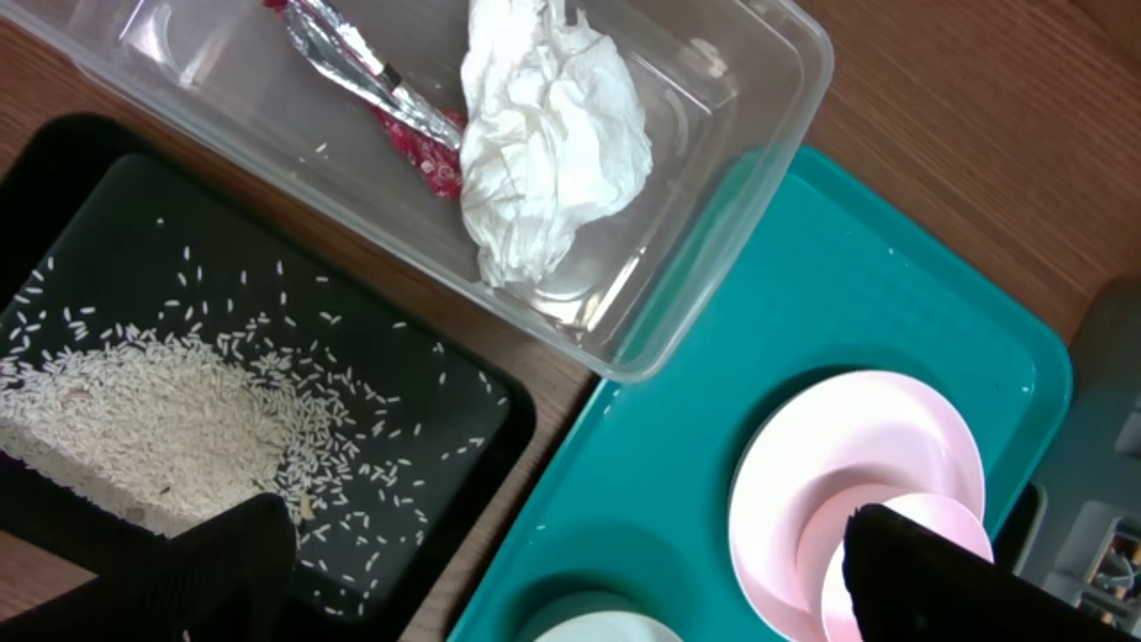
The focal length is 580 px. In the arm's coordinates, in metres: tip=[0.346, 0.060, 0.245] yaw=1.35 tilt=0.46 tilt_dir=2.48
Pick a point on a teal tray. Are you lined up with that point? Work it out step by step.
Teal tray: pixel (845, 296)
Going straight down, the gripper lands at: (483, 360)
Error right in the image ≈ 0.239 m
Error up in the image ≈ 0.039 m
Image right, in the arm's axes = (cos(yaw), sin(yaw)) = (cos(1.35), sin(1.35)) = (0.219, 0.976)
Image up, in the arm's axes = (-sin(yaw), cos(yaw)) = (-0.976, 0.219)
Move = error right * image right + error up * image up = 0.239 * (0.219, 0.976) + 0.039 * (-0.976, 0.219) = (0.014, 0.242) m
New position = tip + move = (0.346, 0.060) + (0.014, 0.242) = (0.360, 0.302) m
Length of the move = sqrt(0.014^2 + 0.242^2) = 0.242 m
Lined up (within 0.02 m)? 0.242 >= 0.02, so no
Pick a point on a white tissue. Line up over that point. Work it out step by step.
White tissue: pixel (557, 161)
Going straight down, the gripper lands at: (483, 360)
Error right in the image ≈ 0.034 m
Error up in the image ≈ 0.107 m
Image right, in the arm's axes = (cos(yaw), sin(yaw)) = (cos(1.35), sin(1.35)) = (0.219, 0.976)
Image up, in the arm's axes = (-sin(yaw), cos(yaw)) = (-0.976, 0.219)
Move = error right * image right + error up * image up = 0.034 * (0.219, 0.976) + 0.107 * (-0.976, 0.219) = (-0.097, 0.057) m
New position = tip + move = (0.346, 0.060) + (-0.097, 0.057) = (0.249, 0.117) m
Length of the move = sqrt((-0.097)^2 + 0.057^2) = 0.113 m
Lined up before moving (within 0.02 m)? 0.113 >= 0.02, so no
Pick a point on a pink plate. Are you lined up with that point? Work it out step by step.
Pink plate: pixel (869, 428)
Going straight down, the gripper lands at: (483, 360)
Error right in the image ≈ 0.255 m
Error up in the image ≈ -0.048 m
Image right, in the arm's axes = (cos(yaw), sin(yaw)) = (cos(1.35), sin(1.35)) = (0.219, 0.976)
Image up, in the arm's axes = (-sin(yaw), cos(yaw)) = (-0.976, 0.219)
Move = error right * image right + error up * image up = 0.255 * (0.219, 0.976) + (-0.048) * (-0.976, 0.219) = (0.103, 0.238) m
New position = tip + move = (0.346, 0.060) + (0.103, 0.238) = (0.449, 0.298) m
Length of the move = sqrt(0.103^2 + 0.238^2) = 0.259 m
Lined up (within 0.02 m)? 0.259 >= 0.02, so no
